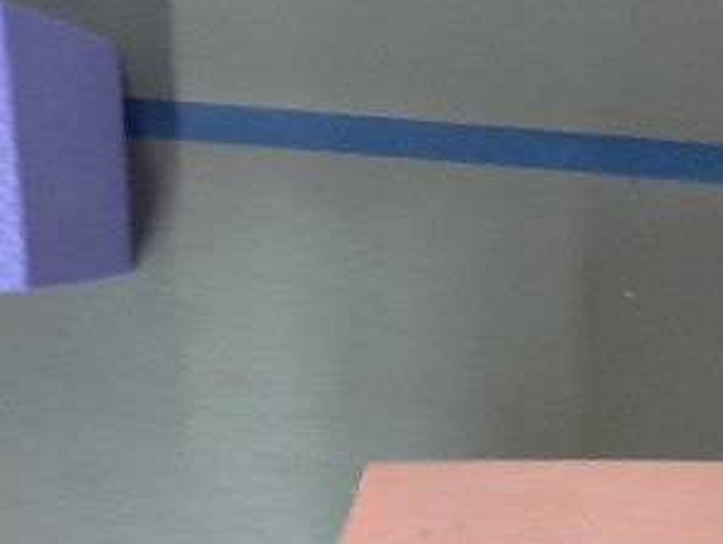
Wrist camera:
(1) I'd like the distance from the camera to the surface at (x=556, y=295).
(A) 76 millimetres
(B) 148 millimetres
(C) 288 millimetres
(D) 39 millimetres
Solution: C
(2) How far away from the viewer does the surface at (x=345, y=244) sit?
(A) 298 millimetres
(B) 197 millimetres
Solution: A
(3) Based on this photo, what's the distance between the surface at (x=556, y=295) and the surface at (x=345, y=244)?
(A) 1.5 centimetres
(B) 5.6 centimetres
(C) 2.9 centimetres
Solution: B
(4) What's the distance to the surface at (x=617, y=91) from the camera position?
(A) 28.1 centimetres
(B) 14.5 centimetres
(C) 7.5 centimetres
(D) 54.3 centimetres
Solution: A
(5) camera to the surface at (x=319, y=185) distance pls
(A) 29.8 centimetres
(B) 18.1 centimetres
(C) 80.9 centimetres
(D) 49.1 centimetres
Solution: A
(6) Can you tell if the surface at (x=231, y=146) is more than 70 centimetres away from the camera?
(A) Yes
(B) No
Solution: B
